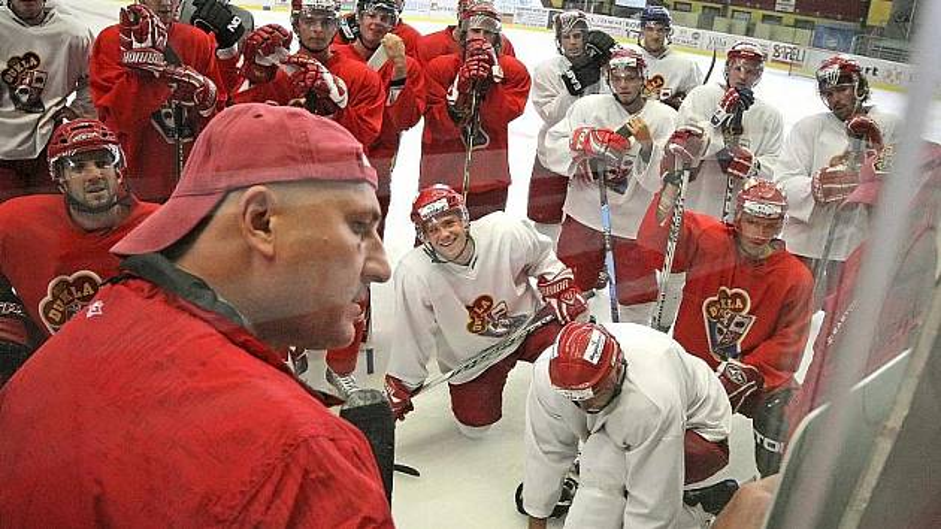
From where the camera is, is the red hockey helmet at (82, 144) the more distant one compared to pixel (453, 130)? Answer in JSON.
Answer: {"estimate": false}
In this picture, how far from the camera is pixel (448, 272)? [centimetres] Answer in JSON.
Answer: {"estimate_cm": 623}
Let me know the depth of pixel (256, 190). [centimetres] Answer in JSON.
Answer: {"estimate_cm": 295}
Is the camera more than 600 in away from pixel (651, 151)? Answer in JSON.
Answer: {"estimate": false}
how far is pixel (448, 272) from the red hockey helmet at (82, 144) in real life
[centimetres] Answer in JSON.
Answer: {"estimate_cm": 194}
